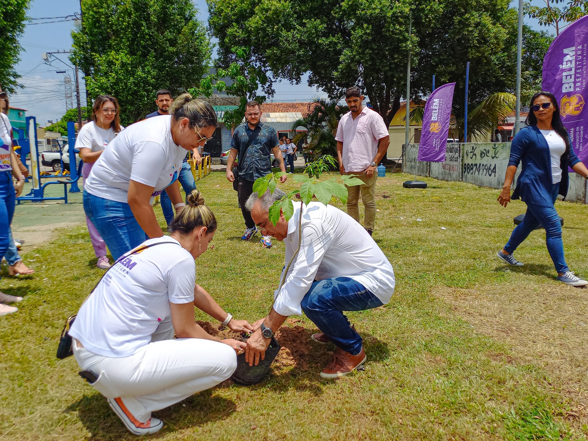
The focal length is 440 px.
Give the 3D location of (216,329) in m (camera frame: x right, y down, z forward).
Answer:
(-0.61, 0.87, 3.48)

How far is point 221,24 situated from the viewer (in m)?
24.9

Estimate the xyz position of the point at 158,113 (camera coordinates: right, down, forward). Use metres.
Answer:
(-1.84, -1.46, 5.95)

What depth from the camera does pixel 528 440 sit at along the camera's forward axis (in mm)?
2326

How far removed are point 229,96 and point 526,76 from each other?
24840 millimetres

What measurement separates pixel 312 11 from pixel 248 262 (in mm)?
20301

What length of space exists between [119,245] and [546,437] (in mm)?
2814

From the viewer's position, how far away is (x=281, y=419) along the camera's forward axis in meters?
2.53

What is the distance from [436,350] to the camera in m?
3.27

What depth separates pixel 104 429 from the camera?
243 centimetres

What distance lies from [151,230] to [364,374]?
5.65 feet

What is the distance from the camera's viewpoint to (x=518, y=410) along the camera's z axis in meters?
2.56

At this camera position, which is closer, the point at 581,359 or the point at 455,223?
the point at 581,359

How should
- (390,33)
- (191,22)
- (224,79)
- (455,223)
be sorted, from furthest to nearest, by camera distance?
(224,79) → (191,22) → (390,33) → (455,223)

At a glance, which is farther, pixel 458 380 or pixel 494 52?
pixel 494 52

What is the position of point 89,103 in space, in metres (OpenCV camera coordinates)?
(-11.80, -6.73, 25.13)

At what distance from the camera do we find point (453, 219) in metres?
8.29

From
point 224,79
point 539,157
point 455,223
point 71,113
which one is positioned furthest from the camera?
point 71,113

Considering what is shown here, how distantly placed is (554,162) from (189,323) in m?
4.19

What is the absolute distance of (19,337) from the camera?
3.45 meters

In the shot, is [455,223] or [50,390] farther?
[455,223]

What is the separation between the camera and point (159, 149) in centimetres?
277

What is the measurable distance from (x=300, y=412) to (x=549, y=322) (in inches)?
93.0
